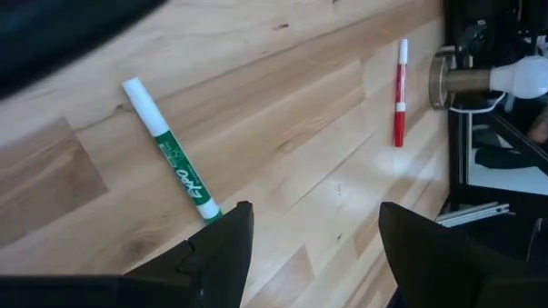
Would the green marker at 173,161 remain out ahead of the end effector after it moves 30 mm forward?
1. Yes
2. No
1.
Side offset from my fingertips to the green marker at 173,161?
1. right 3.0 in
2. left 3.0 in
2.
